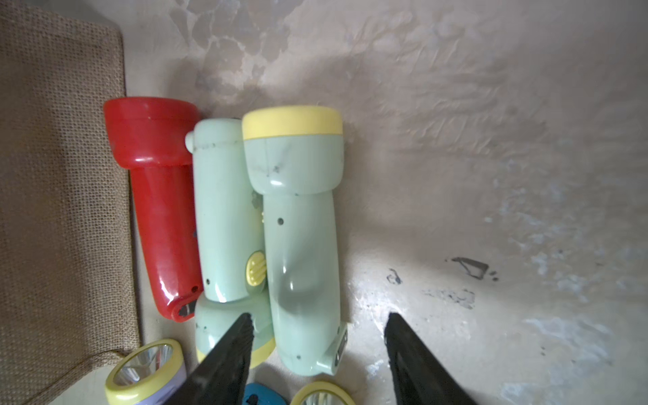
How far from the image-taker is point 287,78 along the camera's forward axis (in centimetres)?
12.9

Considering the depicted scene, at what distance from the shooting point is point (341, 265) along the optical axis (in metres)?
0.135

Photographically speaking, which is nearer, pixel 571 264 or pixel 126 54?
pixel 571 264

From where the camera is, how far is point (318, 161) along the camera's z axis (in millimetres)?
89

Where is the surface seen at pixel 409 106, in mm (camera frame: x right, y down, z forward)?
(44, -43, 112)

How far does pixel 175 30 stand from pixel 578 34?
0.689 ft

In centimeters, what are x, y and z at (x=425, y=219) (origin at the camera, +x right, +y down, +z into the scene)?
(5.4, 0.9, 11.7)

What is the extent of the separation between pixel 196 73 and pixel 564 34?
188 mm

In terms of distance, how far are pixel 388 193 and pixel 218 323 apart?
10.6 cm

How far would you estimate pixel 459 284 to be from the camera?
0.116 meters

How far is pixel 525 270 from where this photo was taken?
0.348 feet

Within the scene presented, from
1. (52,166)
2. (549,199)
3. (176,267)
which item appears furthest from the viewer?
(52,166)

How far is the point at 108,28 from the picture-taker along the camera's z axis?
162 mm

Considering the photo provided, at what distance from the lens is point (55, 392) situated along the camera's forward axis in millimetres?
157

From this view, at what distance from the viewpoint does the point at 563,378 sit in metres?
0.108

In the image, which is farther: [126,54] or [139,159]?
[126,54]

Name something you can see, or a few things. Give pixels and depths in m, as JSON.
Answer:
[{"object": "yellow-collared pale green flashlight", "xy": [302, 245], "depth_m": 0.099}, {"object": "red flashlight", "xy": [154, 196], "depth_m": 0.126}]

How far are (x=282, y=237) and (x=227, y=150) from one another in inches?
1.87
